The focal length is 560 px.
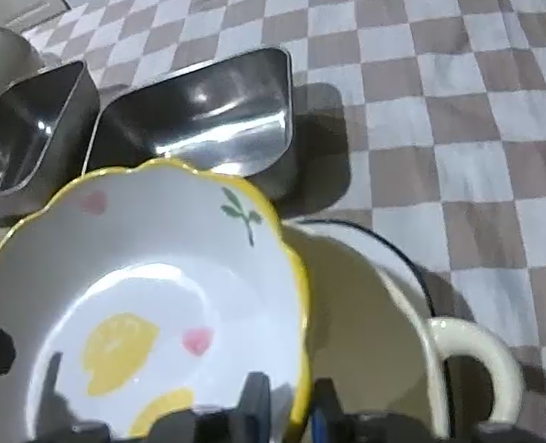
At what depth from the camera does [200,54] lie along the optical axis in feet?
1.431

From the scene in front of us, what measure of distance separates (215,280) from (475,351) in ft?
0.287

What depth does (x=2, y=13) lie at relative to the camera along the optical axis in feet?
7.447

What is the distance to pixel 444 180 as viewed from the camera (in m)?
0.285

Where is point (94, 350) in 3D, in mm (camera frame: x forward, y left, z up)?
(187, 64, -45)

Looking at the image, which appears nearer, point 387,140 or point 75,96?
point 387,140

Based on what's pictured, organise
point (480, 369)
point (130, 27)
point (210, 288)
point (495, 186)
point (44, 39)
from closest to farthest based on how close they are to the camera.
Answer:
point (210, 288), point (480, 369), point (495, 186), point (130, 27), point (44, 39)

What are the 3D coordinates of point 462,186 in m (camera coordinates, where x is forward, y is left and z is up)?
(0.278, -0.099, 0.019)

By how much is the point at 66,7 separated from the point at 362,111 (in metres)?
2.331

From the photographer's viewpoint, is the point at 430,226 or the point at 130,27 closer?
the point at 430,226

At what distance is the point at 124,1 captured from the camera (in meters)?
0.548

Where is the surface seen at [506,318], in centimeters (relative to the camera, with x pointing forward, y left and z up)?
(23.2, -10.5, -4.3)

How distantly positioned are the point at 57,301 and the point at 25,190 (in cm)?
18.6

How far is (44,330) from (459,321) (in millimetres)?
150

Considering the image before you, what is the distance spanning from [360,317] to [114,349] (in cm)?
9.2

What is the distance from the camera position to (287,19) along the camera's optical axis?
422 mm

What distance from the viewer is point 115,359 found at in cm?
18.3

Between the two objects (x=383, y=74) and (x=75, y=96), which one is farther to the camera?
(x=75, y=96)

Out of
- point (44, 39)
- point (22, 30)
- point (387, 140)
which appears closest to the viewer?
point (387, 140)

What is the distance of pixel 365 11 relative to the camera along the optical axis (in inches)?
15.49

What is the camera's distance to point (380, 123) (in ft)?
1.064

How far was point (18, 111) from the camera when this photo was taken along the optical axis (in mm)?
451

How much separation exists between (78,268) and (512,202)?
206mm
